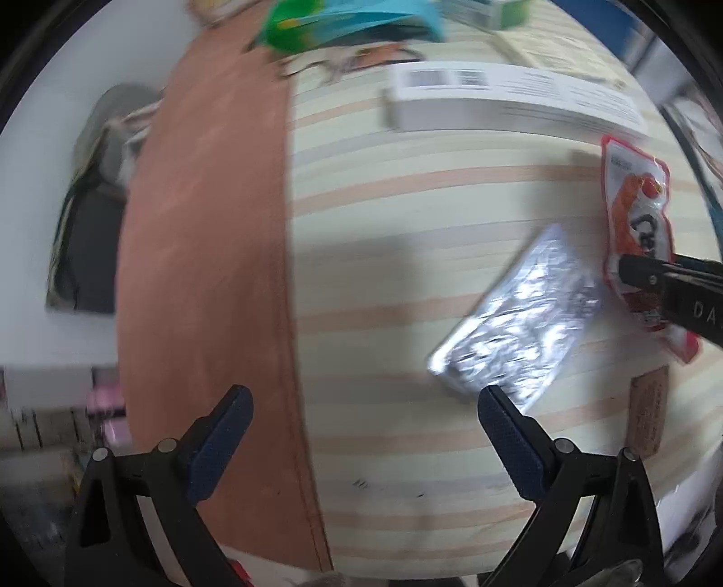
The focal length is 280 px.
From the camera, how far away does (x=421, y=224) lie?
6.31 inches

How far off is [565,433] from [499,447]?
0.09m

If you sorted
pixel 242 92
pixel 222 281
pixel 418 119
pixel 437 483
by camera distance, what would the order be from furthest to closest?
1. pixel 242 92
2. pixel 222 281
3. pixel 418 119
4. pixel 437 483

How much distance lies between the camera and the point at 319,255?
0.17 metres

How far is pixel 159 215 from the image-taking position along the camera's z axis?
0.750ft

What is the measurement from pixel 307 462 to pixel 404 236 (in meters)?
0.15

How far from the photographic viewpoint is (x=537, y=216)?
0.470ft

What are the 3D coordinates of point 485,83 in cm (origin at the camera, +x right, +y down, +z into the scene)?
(8.6, -15.9, 13.6)

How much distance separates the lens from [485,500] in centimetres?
12.8

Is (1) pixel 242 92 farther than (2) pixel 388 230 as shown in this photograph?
Yes

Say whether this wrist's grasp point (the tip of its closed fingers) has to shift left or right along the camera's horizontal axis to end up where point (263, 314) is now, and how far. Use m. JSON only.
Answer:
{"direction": "left", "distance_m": 0.068}

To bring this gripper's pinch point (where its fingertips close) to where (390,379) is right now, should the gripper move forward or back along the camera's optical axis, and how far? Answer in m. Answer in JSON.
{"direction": "forward", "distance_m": 0.022}

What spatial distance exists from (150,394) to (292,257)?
0.652 ft

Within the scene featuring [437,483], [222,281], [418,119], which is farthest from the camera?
[222,281]

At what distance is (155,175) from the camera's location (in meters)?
0.25

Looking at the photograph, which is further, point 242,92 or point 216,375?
point 242,92

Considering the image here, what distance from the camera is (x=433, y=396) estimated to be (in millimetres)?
146

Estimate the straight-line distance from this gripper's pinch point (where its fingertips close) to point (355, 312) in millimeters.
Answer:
46

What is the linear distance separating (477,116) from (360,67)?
0.432 feet

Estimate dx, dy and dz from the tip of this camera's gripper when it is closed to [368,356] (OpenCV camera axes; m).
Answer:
(0.002, -0.006, 0.027)

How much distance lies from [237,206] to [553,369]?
9.88 inches

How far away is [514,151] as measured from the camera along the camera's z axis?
5.95 inches

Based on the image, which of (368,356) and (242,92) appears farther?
(242,92)

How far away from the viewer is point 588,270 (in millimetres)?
131

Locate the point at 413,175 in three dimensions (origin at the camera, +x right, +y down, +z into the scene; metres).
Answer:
(0.032, -0.086, 0.166)

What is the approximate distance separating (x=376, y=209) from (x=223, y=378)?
158 millimetres

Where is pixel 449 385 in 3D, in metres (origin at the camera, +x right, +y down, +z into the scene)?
(0.047, 0.043, 0.145)
